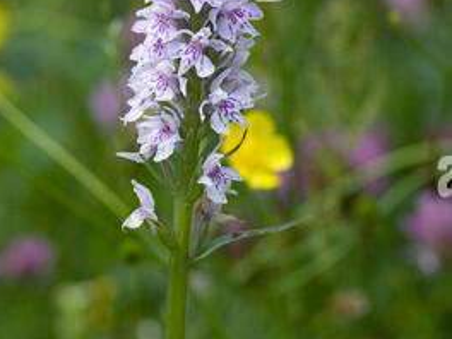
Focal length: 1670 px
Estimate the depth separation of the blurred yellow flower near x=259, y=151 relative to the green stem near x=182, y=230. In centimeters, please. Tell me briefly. The blurred yellow flower near x=259, y=151 sits 6.9 cm further back.
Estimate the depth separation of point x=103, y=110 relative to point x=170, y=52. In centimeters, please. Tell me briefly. Point x=103, y=110 sits 24.6 cm further back.
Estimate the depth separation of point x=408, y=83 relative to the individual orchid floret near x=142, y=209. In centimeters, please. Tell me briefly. Point x=408, y=83 sits 23.7 cm further back.
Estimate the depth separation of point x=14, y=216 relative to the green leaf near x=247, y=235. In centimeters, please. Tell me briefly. Point x=14, y=216 sits 23.7 cm further back.
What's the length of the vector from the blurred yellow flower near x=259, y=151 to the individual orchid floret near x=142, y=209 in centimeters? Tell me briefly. 7.9 cm
